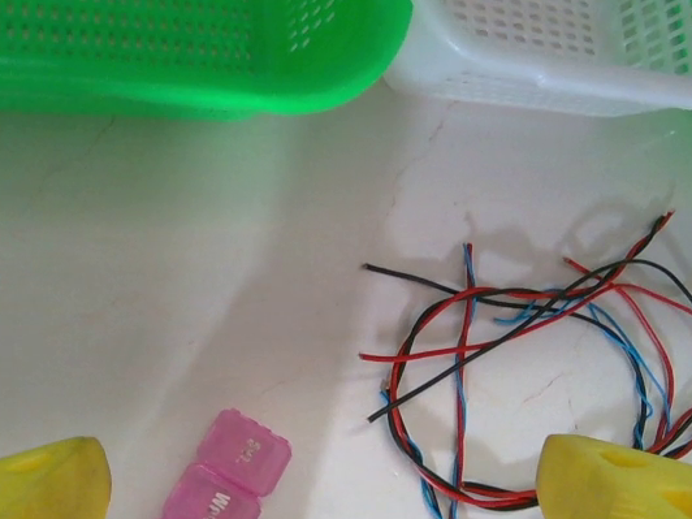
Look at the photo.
shift to point the fingers at the pink pill box at (211, 509) (centimeters; use signs: + is right and down) ... (-4.9, +12.4)
the pink pill box at (211, 509) distance along gripper axis (centimeters) ... 9.1
